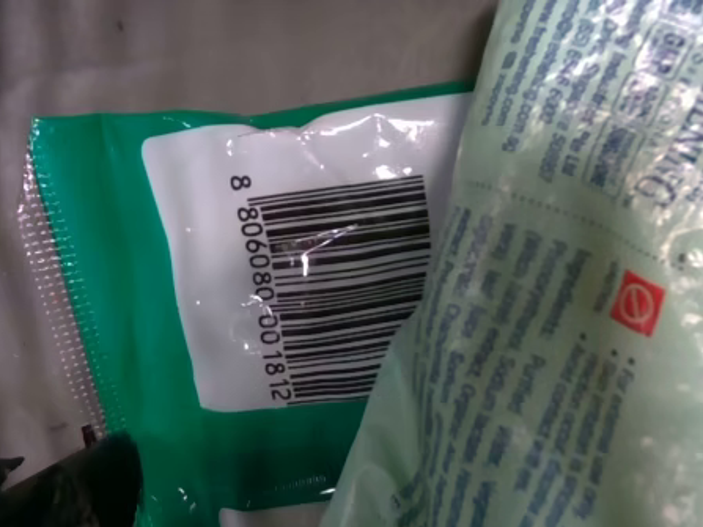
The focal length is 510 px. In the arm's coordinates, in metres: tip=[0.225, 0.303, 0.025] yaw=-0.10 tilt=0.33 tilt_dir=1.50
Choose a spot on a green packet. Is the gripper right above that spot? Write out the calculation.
Green packet: at (118, 315)
Going straight down, the gripper lands at: (400, 395)
Error right in the image ≈ -0.074 m
Error up in the image ≈ 0.020 m
Image right, in the arm's axes = (cos(yaw), sin(yaw)) = (cos(-0.10), sin(-0.10)) = (0.995, -0.100)
Image up, in the arm's axes = (-sin(yaw), cos(yaw)) = (0.100, 0.995)
Move = error right × image right + error up × image up = -0.074 × (0.995, -0.100) + 0.020 × (0.100, 0.995) = (-0.072, 0.027) m
New position = tip + move = (0.225, 0.303) + (-0.072, 0.027) = (0.153, 0.330) m
Distance to move = √((-0.072)² + 0.027²) = 0.077 m
Lined up (within 0.02 m)? 0.077 ≥ 0.02, so no
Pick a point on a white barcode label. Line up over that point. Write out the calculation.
White barcode label: at (305, 269)
Going straight down, the gripper lands at: (400, 395)
Error right in the image ≈ -0.024 m
Error up in the image ≈ 0.033 m
Image right, in the arm's axes = (cos(yaw), sin(yaw)) = (cos(-0.10), sin(-0.10)) = (0.995, -0.100)
Image up, in the arm's axes = (-sin(yaw), cos(yaw)) = (0.100, 0.995)
Move = error right × image right + error up × image up = -0.024 × (0.995, -0.100) + 0.033 × (0.100, 0.995) = (-0.021, 0.035) m
New position = tip + move = (0.225, 0.303) + (-0.021, 0.035) = (0.204, 0.338) m
Distance to move = √((-0.021)² + 0.035²) = 0.041 m
Lined up already (within 0.02 m)? 0.041 ≥ 0.02, so no
